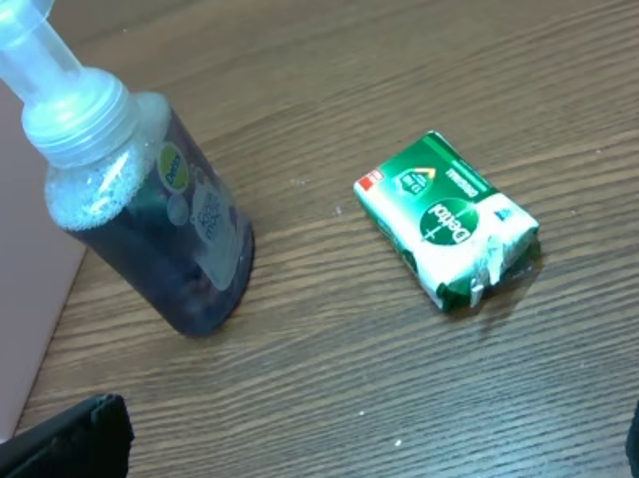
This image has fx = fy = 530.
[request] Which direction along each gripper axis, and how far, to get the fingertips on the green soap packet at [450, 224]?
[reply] right 0.035 meters, down 0.025 meters, forward 0.151 meters
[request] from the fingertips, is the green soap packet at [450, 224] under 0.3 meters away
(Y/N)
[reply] Y
